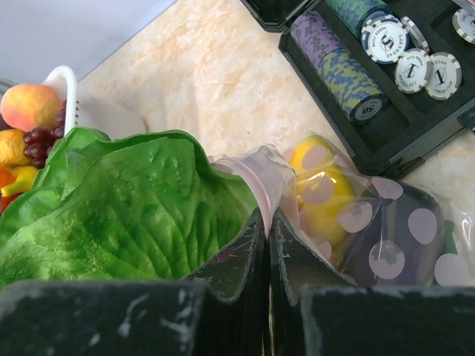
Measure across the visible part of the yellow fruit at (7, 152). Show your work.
Physical size ≈ 5.5 cm
Opposite edges: (6, 130), (9, 166)
Size in the image = √((9 - 6)² + (166 - 130)²) = 36 px
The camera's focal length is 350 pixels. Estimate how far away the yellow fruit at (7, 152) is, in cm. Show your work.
Depth = focal length · physical size / size in the image = 350 · 5.5 / 36 = 53.5 cm
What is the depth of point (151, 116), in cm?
61.2
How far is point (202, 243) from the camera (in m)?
0.14
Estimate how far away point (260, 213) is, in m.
0.14
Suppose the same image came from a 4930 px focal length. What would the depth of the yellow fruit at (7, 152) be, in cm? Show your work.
Depth = focal length · physical size / size in the image = 4930 · 5.5 / 36 = 753.2 cm
